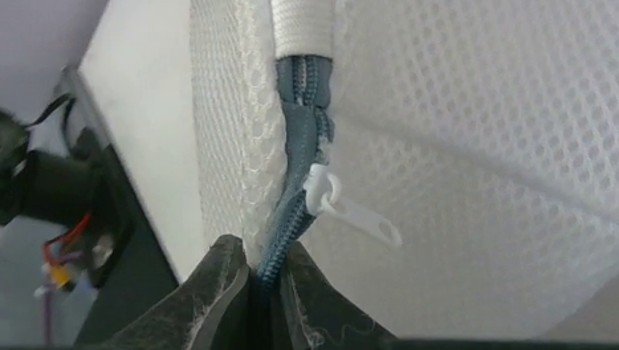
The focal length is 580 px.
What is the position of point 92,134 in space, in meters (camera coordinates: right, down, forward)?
(-0.223, -0.041, 0.575)

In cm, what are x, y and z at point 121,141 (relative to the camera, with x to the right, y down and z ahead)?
(-17.7, -3.2, 52.9)

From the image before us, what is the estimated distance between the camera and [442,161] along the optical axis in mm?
151

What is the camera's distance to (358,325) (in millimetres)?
88

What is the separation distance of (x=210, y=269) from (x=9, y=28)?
704 mm

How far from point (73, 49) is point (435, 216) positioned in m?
0.699

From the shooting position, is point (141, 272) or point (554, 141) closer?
point (554, 141)

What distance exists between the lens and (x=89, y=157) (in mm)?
551

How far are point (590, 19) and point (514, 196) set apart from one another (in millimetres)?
48

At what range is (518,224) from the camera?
151 millimetres

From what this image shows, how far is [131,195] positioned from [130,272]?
69 millimetres

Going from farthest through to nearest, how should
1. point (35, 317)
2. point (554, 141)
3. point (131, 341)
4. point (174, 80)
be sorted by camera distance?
point (35, 317) → point (174, 80) → point (554, 141) → point (131, 341)

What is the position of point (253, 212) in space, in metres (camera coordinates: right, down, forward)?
(-0.012, 0.008, 0.119)

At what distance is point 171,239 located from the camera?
402 millimetres

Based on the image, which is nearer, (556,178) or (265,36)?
(265,36)

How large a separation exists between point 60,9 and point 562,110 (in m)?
0.703

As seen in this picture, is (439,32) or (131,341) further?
(439,32)

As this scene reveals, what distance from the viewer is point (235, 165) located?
5.29 inches

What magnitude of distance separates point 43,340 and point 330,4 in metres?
0.527

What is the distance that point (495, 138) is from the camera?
0.482ft

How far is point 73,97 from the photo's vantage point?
66.6cm

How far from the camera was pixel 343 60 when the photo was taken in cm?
12.1

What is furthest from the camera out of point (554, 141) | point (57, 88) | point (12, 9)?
point (57, 88)
